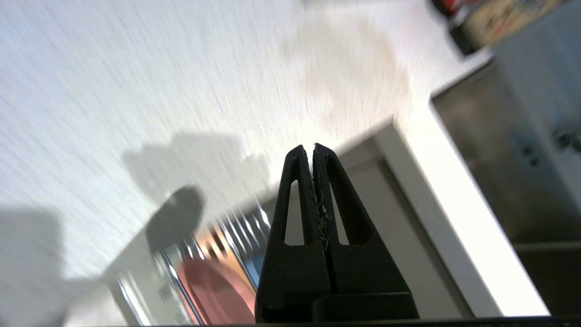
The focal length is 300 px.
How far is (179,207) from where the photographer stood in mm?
208

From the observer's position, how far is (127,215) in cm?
19.2

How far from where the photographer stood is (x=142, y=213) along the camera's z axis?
196mm

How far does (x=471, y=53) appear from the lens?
18.42 inches

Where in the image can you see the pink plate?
(214, 290)
